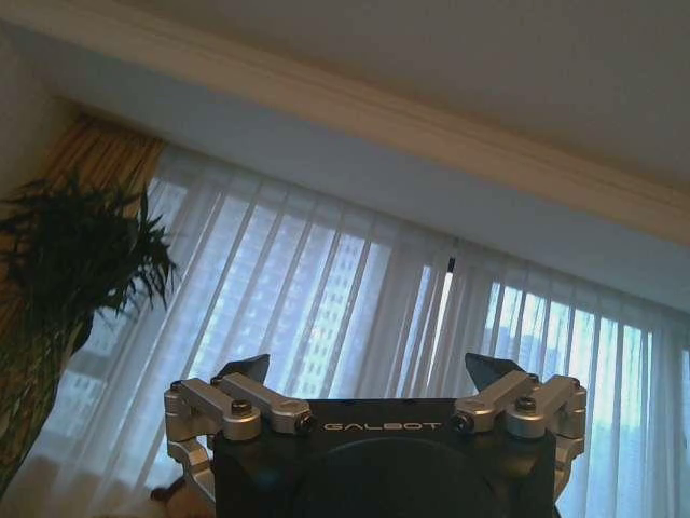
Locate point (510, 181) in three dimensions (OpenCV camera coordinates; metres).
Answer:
(0.748, -0.376, 1.932)

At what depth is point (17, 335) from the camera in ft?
5.146

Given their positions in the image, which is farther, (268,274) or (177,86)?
(268,274)

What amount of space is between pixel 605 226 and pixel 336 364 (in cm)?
156.8

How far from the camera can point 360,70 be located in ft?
6.084

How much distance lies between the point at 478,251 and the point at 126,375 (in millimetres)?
2259

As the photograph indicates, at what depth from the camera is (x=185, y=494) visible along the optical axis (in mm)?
1577

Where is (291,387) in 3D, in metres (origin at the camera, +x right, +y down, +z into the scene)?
(-0.308, 0.692, 2.378)

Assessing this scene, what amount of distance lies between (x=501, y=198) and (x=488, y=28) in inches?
31.06

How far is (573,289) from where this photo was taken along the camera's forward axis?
9.410ft

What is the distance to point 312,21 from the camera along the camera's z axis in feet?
5.496

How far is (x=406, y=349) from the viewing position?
2569 millimetres

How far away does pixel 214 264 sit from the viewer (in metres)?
2.546

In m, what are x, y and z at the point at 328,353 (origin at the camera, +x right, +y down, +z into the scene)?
(-0.107, 0.520, 2.484)

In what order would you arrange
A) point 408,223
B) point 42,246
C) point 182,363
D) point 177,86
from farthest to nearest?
point 408,223 > point 182,363 > point 177,86 > point 42,246

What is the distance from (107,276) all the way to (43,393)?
1.565ft

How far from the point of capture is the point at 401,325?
2.610 metres

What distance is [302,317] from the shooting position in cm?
252.5

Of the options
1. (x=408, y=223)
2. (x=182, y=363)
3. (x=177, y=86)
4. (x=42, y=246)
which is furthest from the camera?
(x=408, y=223)

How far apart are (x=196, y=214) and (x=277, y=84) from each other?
3.545 ft

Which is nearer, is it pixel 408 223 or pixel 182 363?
pixel 182 363

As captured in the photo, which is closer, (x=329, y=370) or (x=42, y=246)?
(x=42, y=246)

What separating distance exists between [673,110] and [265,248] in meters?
2.070
